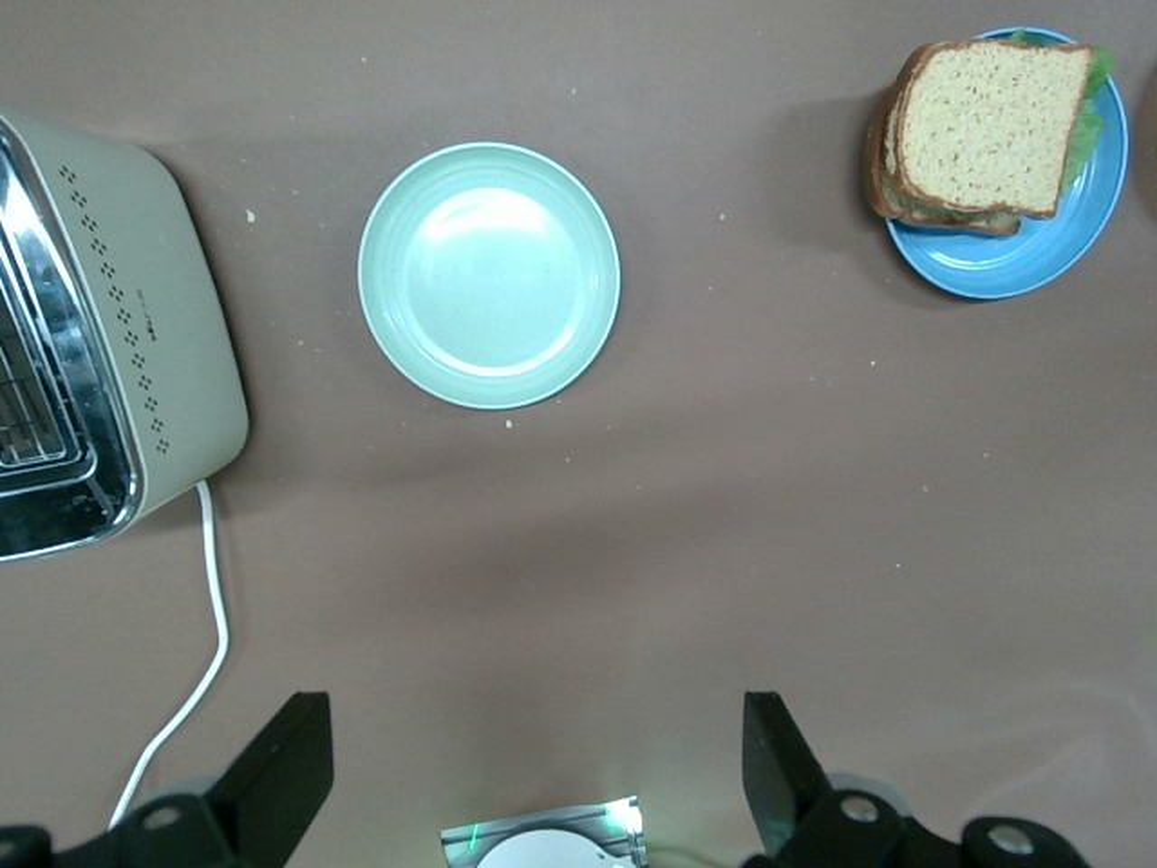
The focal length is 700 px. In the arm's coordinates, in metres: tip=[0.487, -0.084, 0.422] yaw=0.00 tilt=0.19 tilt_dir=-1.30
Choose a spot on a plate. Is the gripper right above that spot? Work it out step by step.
Plate: at (489, 261)
Going straight down, the gripper lands at: (544, 381)
Offset right in the picture ≈ -0.039 m
Offset up in the picture ≈ 0.094 m
Picture right, in the arm's axes = (cos(yaw), sin(yaw)) = (cos(0.00), sin(0.00)) = (1.000, 0.000)
Picture up, in the arm's axes = (-sin(yaw), cos(yaw)) = (0.000, 1.000)
Move = offset right · picture right + offset up · picture up = -0.039 · (1.000, 0.000) + 0.094 · (0.000, 1.000) = (-0.039, 0.094) m
New position = tip + move = (0.487, -0.084) + (-0.039, 0.094) = (0.448, 0.010) m
Length of the move = √((-0.039)² + 0.094²) = 0.102 m
Lined up (within 0.02 m)? 0.102 ≥ 0.02, so no
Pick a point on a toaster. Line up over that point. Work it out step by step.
Toaster: at (122, 402)
Going straight down, the gripper lands at: (544, 381)
Offset right in the picture ≈ -0.235 m
Offset up in the picture ≈ 0.026 m (measured in the arm's xy plane; from this camera angle, the point appears below the landing spot)
Picture right, in the arm's axes = (cos(yaw), sin(yaw)) = (cos(0.00), sin(0.00)) = (1.000, 0.000)
Picture up, in the arm's axes = (-sin(yaw), cos(yaw)) = (0.000, 1.000)
Move = offset right · picture right + offset up · picture up = -0.235 · (1.000, 0.000) + 0.026 · (0.000, 1.000) = (-0.235, 0.026) m
New position = tip + move = (0.487, -0.084) + (-0.235, 0.026) = (0.252, -0.058) m
Length of the move = √((-0.235)² + 0.026²) = 0.236 m
Already lined up (within 0.02 m)? 0.236 ≥ 0.02, so no
